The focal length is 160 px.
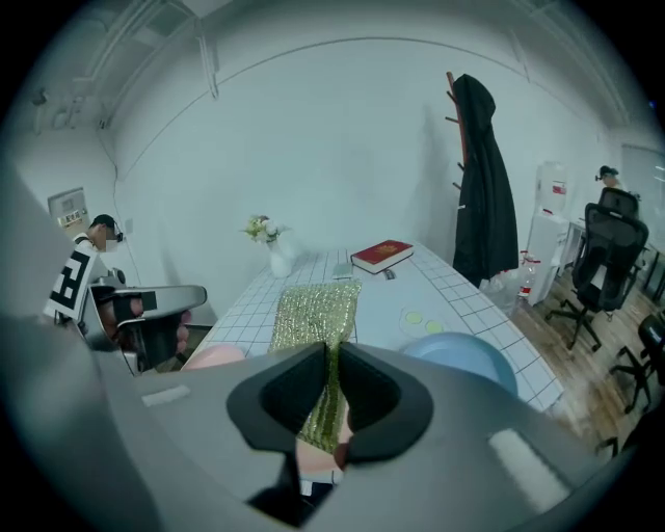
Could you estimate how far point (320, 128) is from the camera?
0.72 m

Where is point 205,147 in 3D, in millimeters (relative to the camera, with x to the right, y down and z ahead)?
(-881, -828, 741)

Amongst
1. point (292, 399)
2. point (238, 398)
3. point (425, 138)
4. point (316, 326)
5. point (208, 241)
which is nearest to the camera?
point (238, 398)

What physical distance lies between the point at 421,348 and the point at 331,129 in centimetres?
107.0

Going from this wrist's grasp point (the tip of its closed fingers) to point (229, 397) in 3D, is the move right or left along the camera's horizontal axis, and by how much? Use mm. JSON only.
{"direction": "left", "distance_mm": 30}

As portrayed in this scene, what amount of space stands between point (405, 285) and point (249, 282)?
45.78 inches

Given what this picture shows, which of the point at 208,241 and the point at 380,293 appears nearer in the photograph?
the point at 380,293

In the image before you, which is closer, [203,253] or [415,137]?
[415,137]

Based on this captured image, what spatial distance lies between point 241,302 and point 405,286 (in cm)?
69.7

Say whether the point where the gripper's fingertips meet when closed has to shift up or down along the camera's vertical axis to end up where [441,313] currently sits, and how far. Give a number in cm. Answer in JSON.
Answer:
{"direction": "down", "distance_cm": 8.1}

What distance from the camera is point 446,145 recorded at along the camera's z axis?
2.283 ft

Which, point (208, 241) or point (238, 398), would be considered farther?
point (208, 241)

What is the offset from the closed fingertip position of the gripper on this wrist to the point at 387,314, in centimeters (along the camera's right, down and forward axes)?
(16.8, 8.9, 33.2)

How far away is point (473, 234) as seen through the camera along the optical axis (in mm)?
617

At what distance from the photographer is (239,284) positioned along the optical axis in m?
1.22

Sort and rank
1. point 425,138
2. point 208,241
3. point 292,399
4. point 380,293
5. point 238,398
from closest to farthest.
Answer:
point 238,398, point 292,399, point 380,293, point 425,138, point 208,241

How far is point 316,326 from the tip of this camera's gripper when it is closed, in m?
0.01

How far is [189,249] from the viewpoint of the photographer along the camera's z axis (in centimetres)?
108.9

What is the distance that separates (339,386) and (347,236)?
949 mm

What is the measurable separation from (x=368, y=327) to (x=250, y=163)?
1.09 m

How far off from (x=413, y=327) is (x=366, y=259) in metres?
0.38

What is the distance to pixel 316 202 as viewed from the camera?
3.000 feet

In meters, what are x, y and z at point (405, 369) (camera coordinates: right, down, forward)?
(0.036, 0.050, 0.064)

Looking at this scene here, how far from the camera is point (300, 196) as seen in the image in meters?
0.90

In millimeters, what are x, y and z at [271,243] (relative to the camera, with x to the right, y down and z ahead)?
(-293, -111, 720)

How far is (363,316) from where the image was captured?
1.486 ft

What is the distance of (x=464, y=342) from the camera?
0.27 metres
